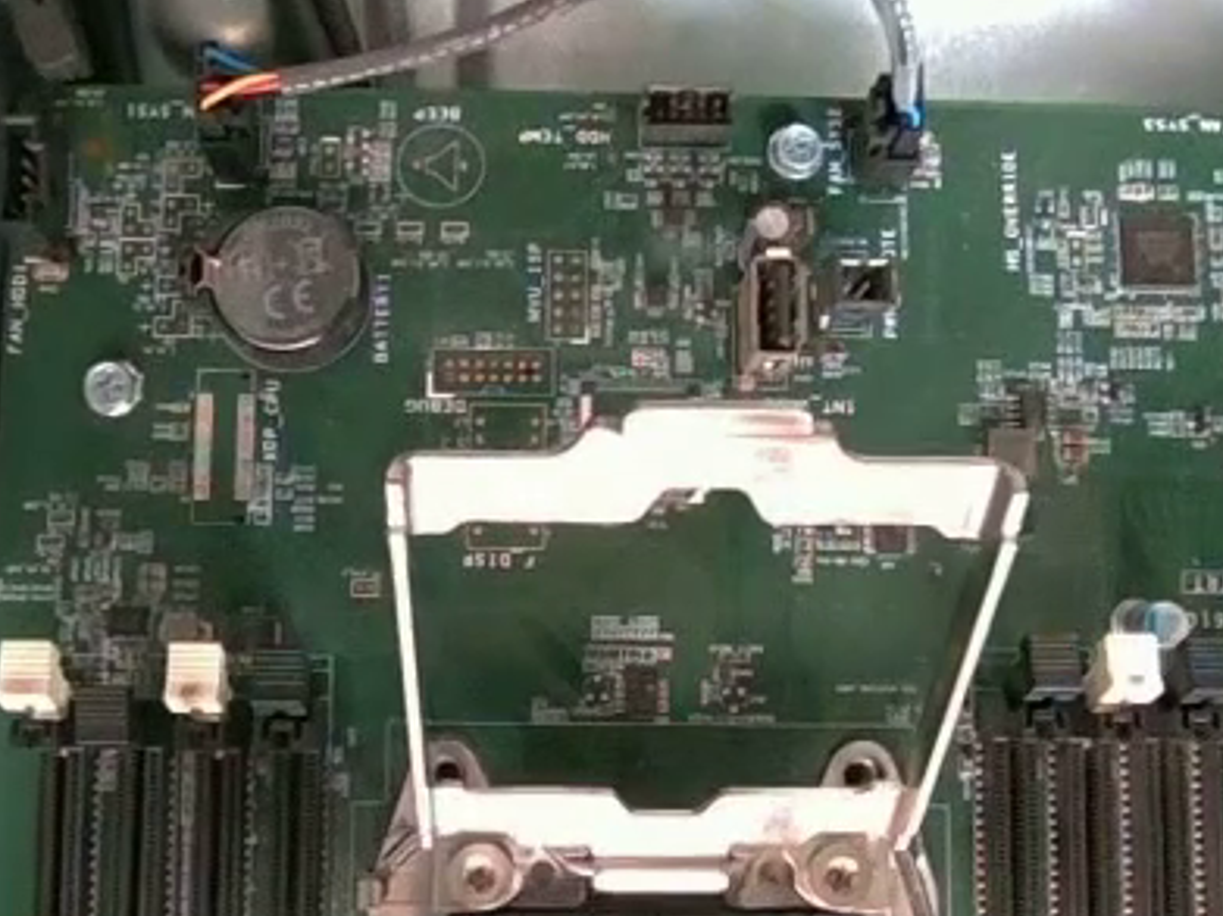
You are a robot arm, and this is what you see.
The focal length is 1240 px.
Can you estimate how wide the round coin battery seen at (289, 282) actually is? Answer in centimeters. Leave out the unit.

2

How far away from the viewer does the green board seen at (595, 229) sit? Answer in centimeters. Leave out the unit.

17

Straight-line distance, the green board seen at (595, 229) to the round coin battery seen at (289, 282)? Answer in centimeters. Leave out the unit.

4

